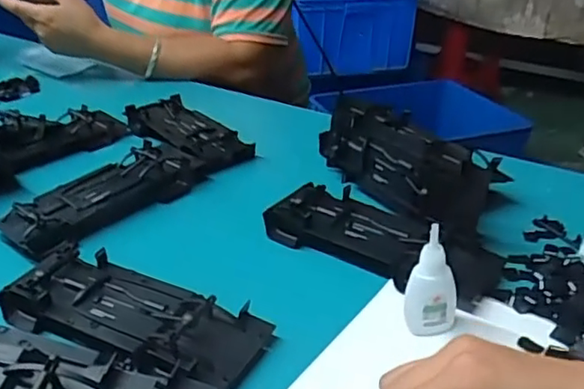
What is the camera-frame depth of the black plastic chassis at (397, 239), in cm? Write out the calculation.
Edges: (279, 200), (498, 285)
Real size parallel to the image plane ≈ 19.3 cm
Apparent size = √((498 - 279)² + (285 - 200)²) = 235 px
Focal length ≈ 600 px
Distance from the camera = focal length × real size / apparent size = 600 × 19.3 / 235 = 49.3 cm
